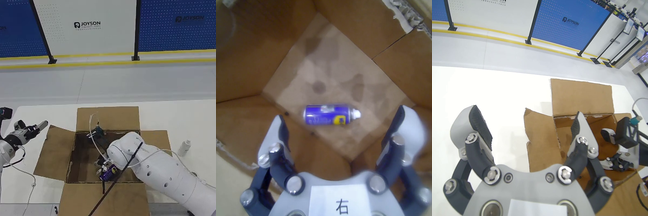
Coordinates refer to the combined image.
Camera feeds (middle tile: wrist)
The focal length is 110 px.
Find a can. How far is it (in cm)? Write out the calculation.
Pixel: (330, 114)
Edges: (303, 115), (360, 113)
Span in pixels = sqrt((360 - 303)^2 + (115 - 113)^2) = 57 px
Physical span ≈ 12.1 cm
Depth = focal length * physical span / span in pixels = 110 * 12.1 / 57 = 23.4 cm
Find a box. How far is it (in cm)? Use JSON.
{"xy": [241, 62], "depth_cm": 14.7}
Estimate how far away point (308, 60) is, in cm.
23.2
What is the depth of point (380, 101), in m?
0.25
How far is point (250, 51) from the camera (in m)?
0.15
